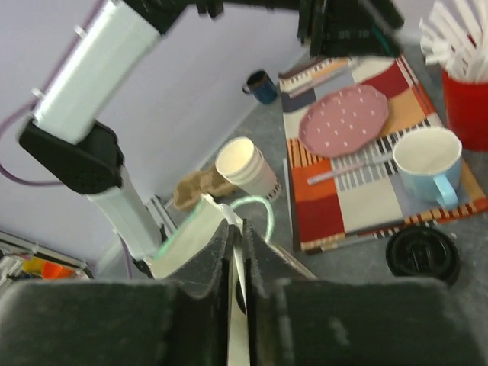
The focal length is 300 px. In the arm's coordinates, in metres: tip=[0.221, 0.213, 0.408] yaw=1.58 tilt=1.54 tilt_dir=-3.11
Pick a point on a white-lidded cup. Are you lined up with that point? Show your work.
White-lidded cup: at (241, 164)
Going straight down, the gripper lands at: (388, 347)
Gap right in the picture ≈ -0.158 m
Gap up in the picture ≈ 0.316 m
Picture right, in the arm's axes = (cos(yaw), sin(yaw)) = (cos(1.58), sin(1.58)) = (-0.009, 1.000)
Picture up, in the arm's axes = (-sin(yaw), cos(yaw)) = (-1.000, -0.009)
Move = gap right × picture right + gap up × picture up = -0.158 × (-0.009, 1.000) + 0.316 × (-1.000, -0.009) = (-0.315, -0.161) m
Goal = tip + move = (0.221, 0.213) + (-0.315, -0.161) = (-0.094, 0.052) m
Length of the move = √((-0.315)² + (-0.161)²) = 0.354 m
Lined up (within 0.02 m)? 0.354 ≥ 0.02, so no
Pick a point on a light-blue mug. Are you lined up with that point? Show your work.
Light-blue mug: at (428, 152)
Going straight down, the gripper lands at: (388, 347)
Gap right in the picture ≈ 0.142 m
Gap up in the picture ≈ 0.241 m
Picture right, in the arm's axes = (cos(yaw), sin(yaw)) = (cos(1.58), sin(1.58)) = (-0.009, 1.000)
Picture up, in the arm's axes = (-sin(yaw), cos(yaw)) = (-1.000, -0.009)
Move = gap right × picture right + gap up × picture up = 0.142 × (-0.009, 1.000) + 0.241 × (-1.000, -0.009) = (-0.242, 0.140) m
Goal = tip + move = (0.221, 0.213) + (-0.242, 0.140) = (-0.021, 0.353) m
Length of the move = √((-0.242)² + 0.140²) = 0.280 m
Lined up (within 0.02 m)? 0.280 ≥ 0.02, so no
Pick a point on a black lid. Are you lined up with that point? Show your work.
Black lid: at (419, 252)
Going straight down, the gripper lands at: (388, 347)
Gap right in the picture ≈ 0.080 m
Gap up in the picture ≈ 0.103 m
Picture right, in the arm's axes = (cos(yaw), sin(yaw)) = (cos(1.58), sin(1.58)) = (-0.009, 1.000)
Picture up, in the arm's axes = (-sin(yaw), cos(yaw)) = (-1.000, -0.009)
Move = gap right × picture right + gap up × picture up = 0.080 × (-0.009, 1.000) + 0.103 × (-1.000, -0.009) = (-0.104, 0.079) m
Goal = tip + move = (0.221, 0.213) + (-0.104, 0.079) = (0.117, 0.292) m
Length of the move = √((-0.104)² + 0.079²) = 0.131 m
Lined up (within 0.02 m)? 0.131 ≥ 0.02, so no
